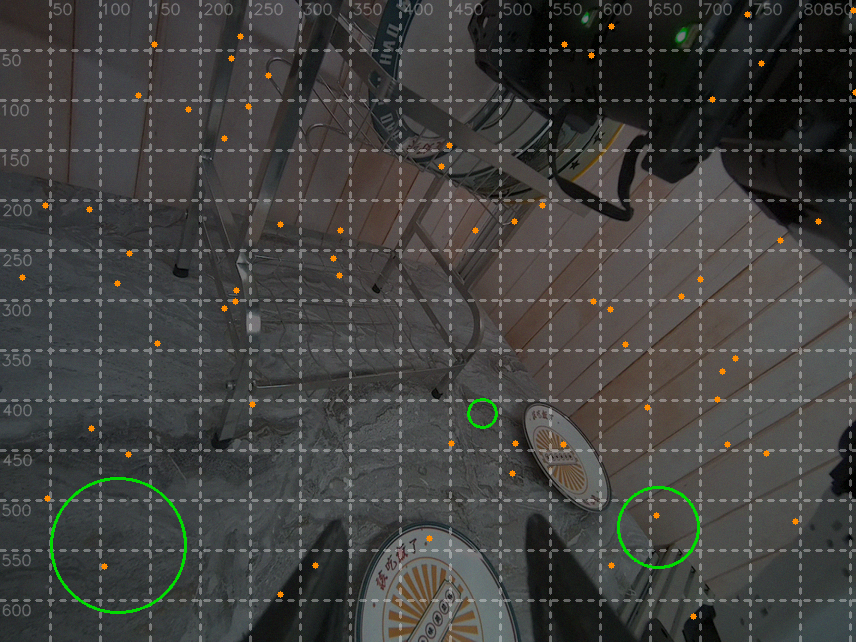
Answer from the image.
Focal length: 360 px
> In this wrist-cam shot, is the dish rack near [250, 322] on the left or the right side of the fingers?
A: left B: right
A
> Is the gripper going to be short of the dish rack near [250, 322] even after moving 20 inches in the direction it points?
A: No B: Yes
A
